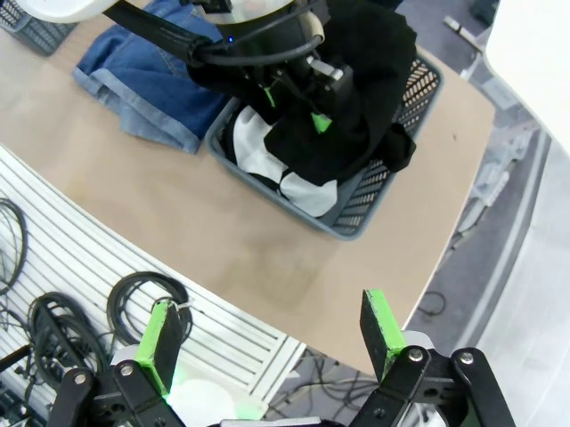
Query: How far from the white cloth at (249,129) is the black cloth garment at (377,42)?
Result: About 7.4 in.
